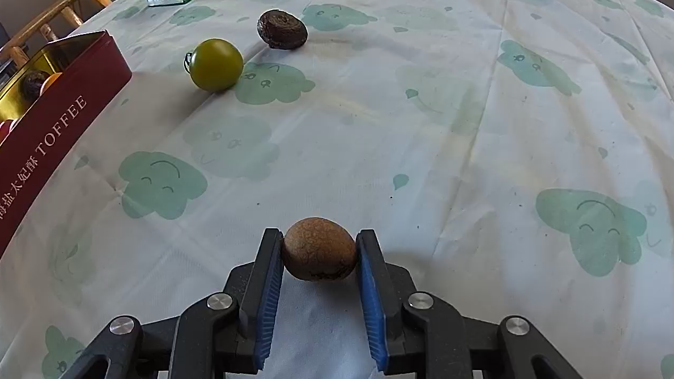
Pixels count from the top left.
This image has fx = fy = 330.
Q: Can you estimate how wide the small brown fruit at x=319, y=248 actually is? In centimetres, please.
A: 2.6
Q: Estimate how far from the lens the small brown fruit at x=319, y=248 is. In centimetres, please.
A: 10.7
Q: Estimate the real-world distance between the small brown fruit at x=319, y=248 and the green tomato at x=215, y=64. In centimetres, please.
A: 14.4
